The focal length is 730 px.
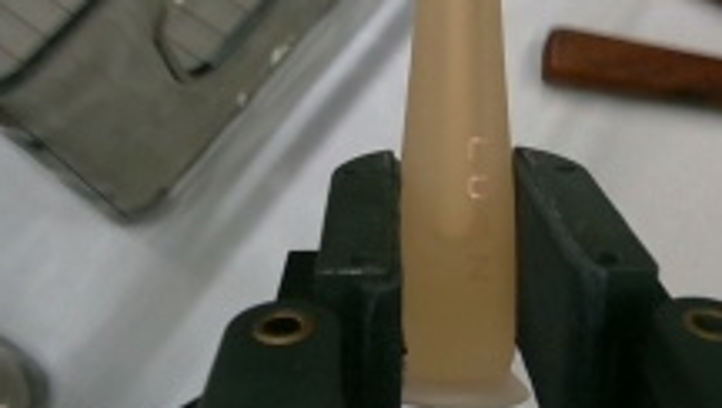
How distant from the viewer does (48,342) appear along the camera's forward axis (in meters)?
0.19

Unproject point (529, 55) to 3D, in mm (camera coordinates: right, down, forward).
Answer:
(49, -43, 207)

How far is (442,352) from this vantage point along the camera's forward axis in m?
0.09

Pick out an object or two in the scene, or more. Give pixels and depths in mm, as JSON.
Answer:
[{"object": "small whisk", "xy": [456, 95], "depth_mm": 87}]

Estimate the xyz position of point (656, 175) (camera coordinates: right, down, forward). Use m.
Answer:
(0.080, -0.008, 0.192)

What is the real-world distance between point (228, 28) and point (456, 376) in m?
0.11

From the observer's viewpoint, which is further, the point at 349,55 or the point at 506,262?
the point at 349,55

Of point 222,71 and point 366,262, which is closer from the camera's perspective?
point 366,262

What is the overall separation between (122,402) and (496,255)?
0.13 metres

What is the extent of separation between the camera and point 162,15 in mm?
148

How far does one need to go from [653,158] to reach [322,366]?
0.15 metres

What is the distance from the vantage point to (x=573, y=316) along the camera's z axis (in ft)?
0.24

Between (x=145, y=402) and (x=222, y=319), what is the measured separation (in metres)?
0.03

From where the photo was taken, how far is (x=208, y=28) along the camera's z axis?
6.55 inches

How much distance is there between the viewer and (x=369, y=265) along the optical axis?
7.5cm

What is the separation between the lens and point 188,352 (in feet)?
0.61

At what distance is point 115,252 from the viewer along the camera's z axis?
19.5cm

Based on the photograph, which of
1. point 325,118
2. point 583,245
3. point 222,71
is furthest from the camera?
point 325,118
